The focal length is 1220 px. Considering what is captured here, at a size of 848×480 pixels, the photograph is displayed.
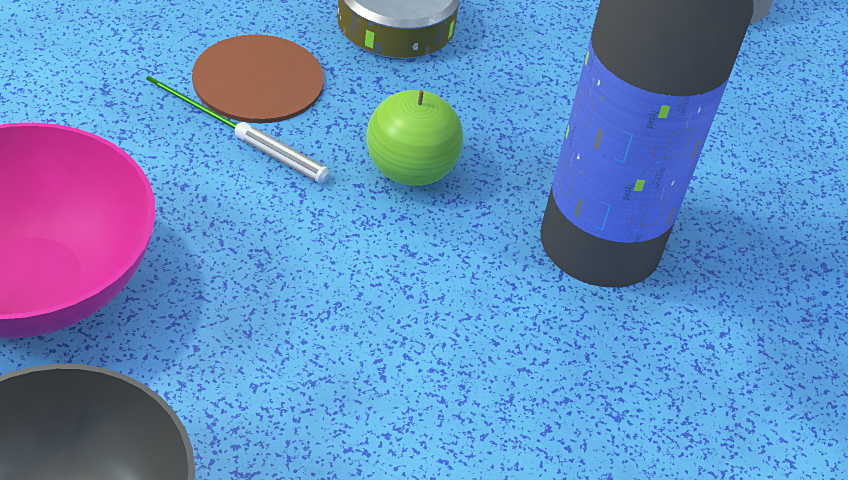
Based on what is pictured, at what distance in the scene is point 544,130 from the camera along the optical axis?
2.694 feet

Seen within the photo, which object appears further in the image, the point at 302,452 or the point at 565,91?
the point at 565,91

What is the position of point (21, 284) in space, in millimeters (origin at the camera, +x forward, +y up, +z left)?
(678, -25, 223)

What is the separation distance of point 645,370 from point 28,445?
333 millimetres

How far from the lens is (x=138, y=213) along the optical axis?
68.2 centimetres

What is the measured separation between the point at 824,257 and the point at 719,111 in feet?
0.461

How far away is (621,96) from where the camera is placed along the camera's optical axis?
632 mm

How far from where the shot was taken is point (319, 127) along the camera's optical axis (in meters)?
0.799

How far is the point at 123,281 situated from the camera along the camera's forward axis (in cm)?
63.5

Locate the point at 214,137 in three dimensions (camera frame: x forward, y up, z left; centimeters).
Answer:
(78.1, 6.5, 13.4)

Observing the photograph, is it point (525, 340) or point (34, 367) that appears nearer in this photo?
point (34, 367)

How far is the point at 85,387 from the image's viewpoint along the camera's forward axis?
0.596m

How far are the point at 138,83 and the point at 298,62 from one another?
108mm

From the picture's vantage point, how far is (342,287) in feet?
2.323

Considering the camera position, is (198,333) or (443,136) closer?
(198,333)

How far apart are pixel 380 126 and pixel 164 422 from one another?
241 millimetres

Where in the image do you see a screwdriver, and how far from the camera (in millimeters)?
[261,141], 769 millimeters

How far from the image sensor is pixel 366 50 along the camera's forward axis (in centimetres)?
85.1
